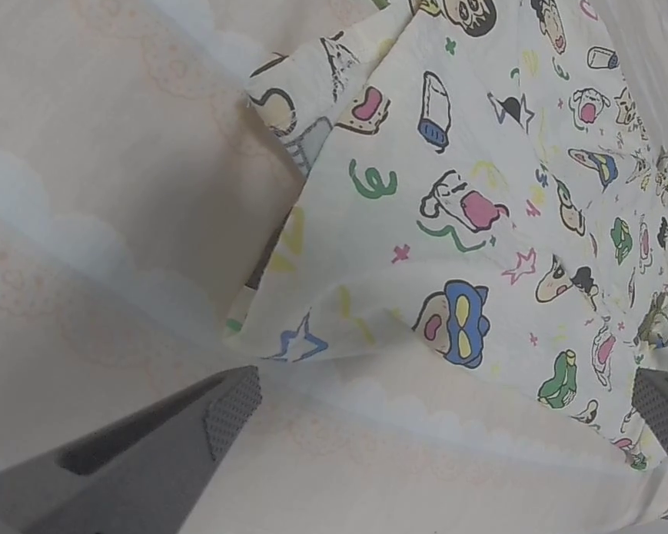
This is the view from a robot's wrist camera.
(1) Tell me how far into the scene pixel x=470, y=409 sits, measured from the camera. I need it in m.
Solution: Estimated at 0.206 m.
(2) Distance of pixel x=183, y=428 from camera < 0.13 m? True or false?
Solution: true
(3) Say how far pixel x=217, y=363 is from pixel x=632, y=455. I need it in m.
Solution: I'd say 0.445 m.
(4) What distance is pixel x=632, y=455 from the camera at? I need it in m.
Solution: I'd say 0.344 m.
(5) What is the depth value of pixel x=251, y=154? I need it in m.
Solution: Depth: 0.133 m.
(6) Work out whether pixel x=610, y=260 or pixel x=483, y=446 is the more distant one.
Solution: It would be pixel x=610, y=260.
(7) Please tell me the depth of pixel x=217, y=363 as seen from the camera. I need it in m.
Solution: Estimated at 0.134 m.
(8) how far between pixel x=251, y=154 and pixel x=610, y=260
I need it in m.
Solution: 0.327 m
